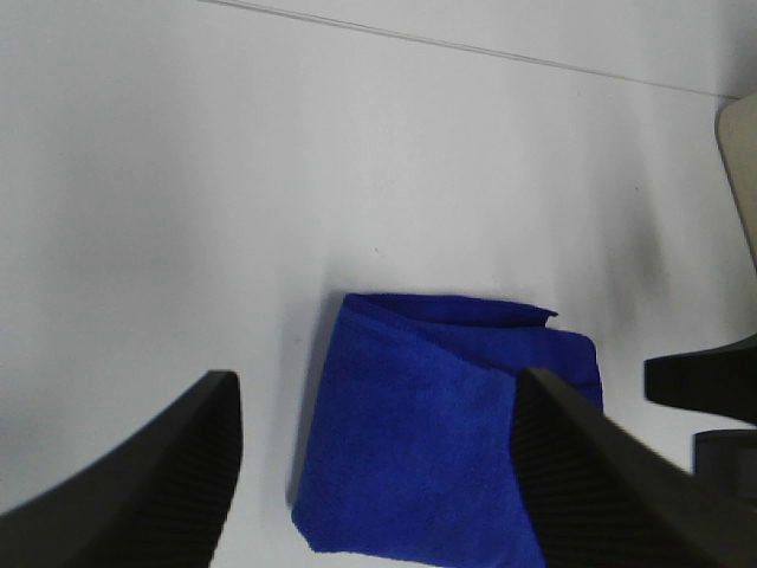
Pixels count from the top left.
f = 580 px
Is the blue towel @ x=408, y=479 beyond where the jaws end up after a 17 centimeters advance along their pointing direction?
no
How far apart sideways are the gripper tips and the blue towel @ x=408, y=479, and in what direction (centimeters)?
1.6 centimeters right
